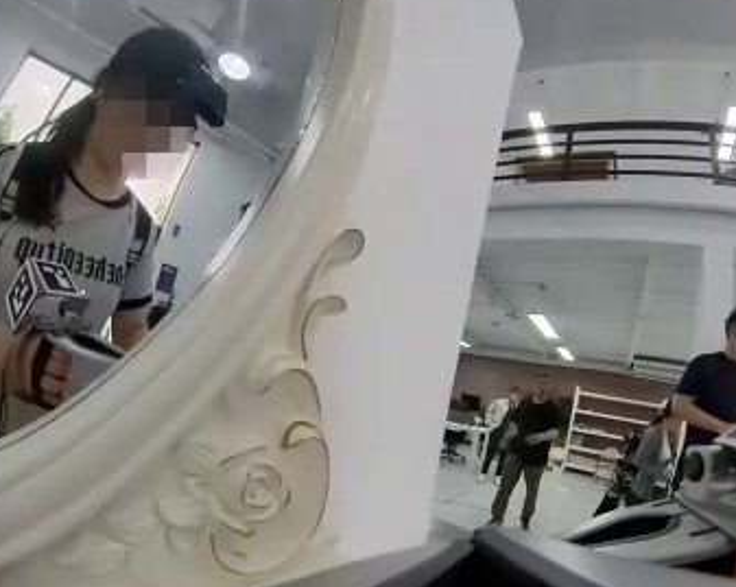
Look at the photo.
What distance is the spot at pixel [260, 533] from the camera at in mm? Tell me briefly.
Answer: Somewhere near 240 millimeters.
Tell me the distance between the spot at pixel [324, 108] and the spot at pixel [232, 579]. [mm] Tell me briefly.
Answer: Somewhere around 402 millimeters.
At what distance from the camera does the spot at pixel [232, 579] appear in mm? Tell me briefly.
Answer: Looks like 206 millimeters.
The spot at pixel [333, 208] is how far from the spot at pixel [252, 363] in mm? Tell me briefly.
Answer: Close to 144 millimeters.
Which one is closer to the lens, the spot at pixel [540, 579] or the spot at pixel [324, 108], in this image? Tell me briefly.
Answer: Going with the spot at pixel [540, 579].
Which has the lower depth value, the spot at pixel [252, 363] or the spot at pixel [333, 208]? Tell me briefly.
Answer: Going with the spot at pixel [252, 363].
